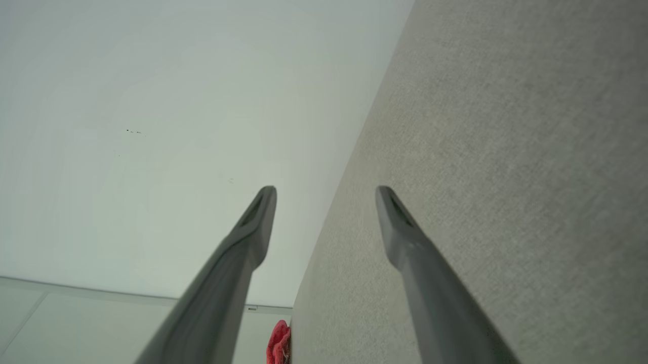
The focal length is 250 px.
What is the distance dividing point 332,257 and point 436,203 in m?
0.250

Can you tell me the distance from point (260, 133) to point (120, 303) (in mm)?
956

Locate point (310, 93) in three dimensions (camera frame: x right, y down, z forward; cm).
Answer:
(-3.2, -20.6, 58.5)

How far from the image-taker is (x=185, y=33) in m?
0.509

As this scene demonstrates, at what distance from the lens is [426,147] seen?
22.8cm

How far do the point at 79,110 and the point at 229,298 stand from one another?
2.617ft

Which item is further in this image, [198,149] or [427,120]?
[198,149]

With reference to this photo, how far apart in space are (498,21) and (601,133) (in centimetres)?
11.8

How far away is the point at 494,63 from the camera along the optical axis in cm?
17.4

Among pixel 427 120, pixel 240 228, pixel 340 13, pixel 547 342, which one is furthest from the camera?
pixel 340 13

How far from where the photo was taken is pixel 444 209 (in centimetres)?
19.1

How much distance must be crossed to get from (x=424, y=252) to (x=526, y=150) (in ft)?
0.387

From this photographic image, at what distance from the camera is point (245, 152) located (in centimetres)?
66.2

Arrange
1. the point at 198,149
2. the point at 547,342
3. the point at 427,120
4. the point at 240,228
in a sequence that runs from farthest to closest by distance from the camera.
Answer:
the point at 198,149, the point at 427,120, the point at 547,342, the point at 240,228

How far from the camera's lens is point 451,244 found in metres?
0.179

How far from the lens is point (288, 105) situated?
0.599 meters

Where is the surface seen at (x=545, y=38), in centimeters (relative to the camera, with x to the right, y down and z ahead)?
(13.3, -8.5, 14.1)

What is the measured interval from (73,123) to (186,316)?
0.826 m

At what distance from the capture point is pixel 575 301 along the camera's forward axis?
4.24 inches

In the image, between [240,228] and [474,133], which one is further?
[474,133]

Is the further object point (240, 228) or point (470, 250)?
point (470, 250)

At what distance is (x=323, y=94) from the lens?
0.587 metres

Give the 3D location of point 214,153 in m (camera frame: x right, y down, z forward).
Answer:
(-0.294, -0.071, 0.661)
